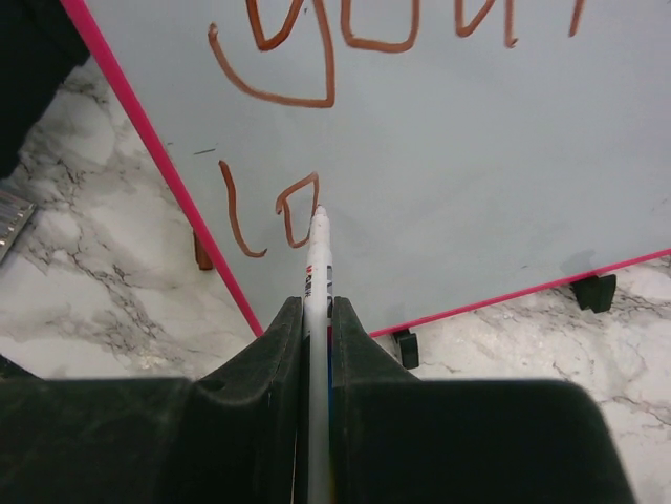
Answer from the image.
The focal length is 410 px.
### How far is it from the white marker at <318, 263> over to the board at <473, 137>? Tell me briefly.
They're about 0.100 m apart.

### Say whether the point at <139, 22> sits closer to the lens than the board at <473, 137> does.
Yes.

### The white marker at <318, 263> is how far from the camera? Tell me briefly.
That's 0.150 m.

